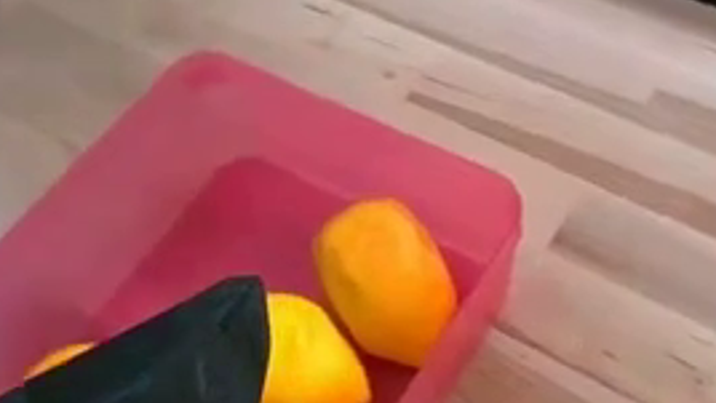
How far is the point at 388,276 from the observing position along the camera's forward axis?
35.7 centimetres

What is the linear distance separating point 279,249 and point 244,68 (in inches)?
3.48

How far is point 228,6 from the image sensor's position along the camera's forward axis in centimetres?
53.8

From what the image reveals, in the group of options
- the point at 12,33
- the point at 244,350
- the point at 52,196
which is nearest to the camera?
the point at 244,350

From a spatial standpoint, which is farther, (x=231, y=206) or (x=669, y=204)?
(x=231, y=206)

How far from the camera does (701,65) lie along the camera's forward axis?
0.444 metres

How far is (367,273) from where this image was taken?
1.178 ft

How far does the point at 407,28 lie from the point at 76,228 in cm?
20.8

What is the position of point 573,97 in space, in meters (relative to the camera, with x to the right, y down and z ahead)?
(0.115, -0.055, 0.450)

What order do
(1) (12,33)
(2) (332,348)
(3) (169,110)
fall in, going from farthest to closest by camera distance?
(1) (12,33)
(3) (169,110)
(2) (332,348)

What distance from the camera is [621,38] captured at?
465 mm

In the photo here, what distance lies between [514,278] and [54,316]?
0.208m

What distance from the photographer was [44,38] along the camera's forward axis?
552 millimetres

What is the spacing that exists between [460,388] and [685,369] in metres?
0.098

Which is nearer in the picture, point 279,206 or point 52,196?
point 52,196

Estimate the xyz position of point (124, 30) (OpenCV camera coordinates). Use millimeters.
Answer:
(-136, -102, 544)

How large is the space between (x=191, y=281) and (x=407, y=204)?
0.111 metres

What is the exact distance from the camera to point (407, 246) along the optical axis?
0.363 metres

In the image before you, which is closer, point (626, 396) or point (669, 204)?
point (626, 396)

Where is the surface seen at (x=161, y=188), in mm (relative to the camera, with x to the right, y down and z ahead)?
(-92, -7, 442)

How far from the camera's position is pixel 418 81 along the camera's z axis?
0.477 metres

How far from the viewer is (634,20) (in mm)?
471
